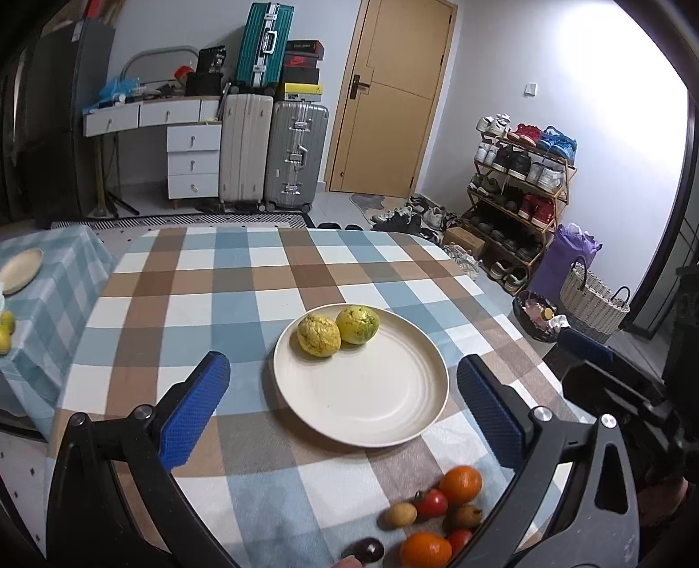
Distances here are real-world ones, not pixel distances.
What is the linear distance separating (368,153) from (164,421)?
2.533 meters

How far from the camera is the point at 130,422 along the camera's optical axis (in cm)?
5.4

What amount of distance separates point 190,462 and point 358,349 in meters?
0.236

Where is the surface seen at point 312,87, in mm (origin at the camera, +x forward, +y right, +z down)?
(1440, -234, -1277)

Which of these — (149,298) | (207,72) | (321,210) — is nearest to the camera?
(149,298)

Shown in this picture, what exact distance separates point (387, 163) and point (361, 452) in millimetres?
2550

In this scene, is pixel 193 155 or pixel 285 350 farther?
pixel 193 155

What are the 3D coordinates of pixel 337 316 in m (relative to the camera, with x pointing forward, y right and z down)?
(0.335, -0.014, 0.039)

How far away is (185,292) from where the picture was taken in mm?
351

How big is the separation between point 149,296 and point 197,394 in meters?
0.345

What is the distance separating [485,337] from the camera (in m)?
0.410

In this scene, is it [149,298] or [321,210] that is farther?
[321,210]

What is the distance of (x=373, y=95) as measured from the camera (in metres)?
1.919

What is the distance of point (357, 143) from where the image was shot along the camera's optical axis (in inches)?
85.47

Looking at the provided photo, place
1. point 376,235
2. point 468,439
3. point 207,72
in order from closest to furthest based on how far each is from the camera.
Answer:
point 468,439 → point 376,235 → point 207,72

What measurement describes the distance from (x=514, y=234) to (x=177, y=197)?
219.9 centimetres

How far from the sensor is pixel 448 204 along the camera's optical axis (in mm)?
2334

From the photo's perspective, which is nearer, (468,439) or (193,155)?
(468,439)

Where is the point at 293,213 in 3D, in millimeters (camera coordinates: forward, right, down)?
(1773, -376, -473)

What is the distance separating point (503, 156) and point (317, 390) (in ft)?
5.570

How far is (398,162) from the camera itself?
2427mm

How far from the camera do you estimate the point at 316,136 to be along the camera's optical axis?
5.035 feet

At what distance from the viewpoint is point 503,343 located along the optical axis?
0.403 meters
